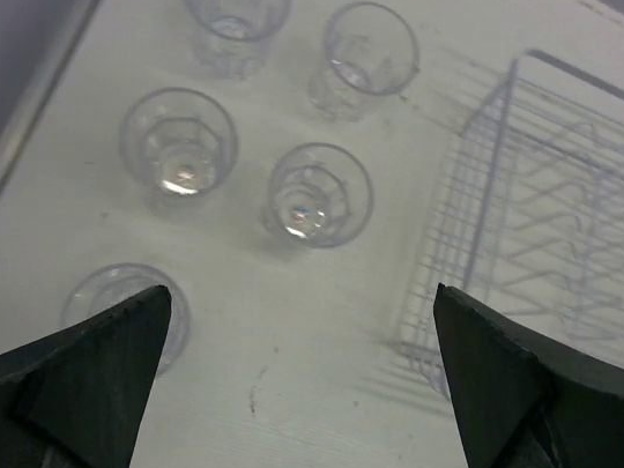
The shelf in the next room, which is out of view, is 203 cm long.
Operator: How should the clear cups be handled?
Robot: Gently, without squeezing too hard
Operator: Nearer to camera: the spot at pixel (288, 459), or the spot at pixel (432, 208)?
Robot: the spot at pixel (288, 459)
Operator: Checking: how far is the spot at pixel (179, 15) from my camera right now in centimetres? A rough figure will do. Don't use digits.
Robot: forty-three centimetres
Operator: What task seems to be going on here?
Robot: Probably putting cups into a rack
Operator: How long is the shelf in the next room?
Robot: The shelf in the next room is 203 cm long.
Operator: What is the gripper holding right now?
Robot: Nothing, it looks empty
